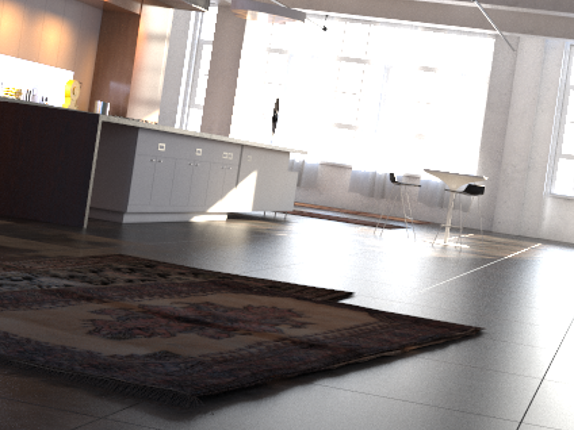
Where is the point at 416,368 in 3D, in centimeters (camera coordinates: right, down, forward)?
(55, 65, 512)

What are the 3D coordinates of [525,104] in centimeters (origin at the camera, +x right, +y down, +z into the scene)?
(454, -209, 2248)

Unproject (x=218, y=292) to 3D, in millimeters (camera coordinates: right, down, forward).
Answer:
(-368, 422, 6585)

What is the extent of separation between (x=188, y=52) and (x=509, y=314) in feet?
56.9

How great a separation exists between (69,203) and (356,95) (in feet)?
46.1

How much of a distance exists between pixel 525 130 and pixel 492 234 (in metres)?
2.53

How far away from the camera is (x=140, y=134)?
11.2 metres

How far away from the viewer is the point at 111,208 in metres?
11.3

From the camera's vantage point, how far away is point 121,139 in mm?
11248

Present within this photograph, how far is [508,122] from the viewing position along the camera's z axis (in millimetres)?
22574

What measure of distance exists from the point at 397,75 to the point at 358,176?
7.00 ft

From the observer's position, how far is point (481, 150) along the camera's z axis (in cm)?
2285

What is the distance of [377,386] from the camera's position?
15.0 feet

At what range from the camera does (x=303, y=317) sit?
241 inches

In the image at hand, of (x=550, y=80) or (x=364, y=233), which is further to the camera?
(x=550, y=80)

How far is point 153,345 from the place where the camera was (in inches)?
180

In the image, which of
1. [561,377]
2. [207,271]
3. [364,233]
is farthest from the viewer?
[364,233]

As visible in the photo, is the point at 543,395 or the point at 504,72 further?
the point at 504,72

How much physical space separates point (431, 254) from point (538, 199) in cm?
1012

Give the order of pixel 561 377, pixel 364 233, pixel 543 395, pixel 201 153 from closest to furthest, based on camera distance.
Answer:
pixel 543 395
pixel 561 377
pixel 201 153
pixel 364 233

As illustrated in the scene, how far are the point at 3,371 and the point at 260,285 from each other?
11.5 feet

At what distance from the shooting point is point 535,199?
22.6 meters

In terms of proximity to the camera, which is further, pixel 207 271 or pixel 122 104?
pixel 122 104
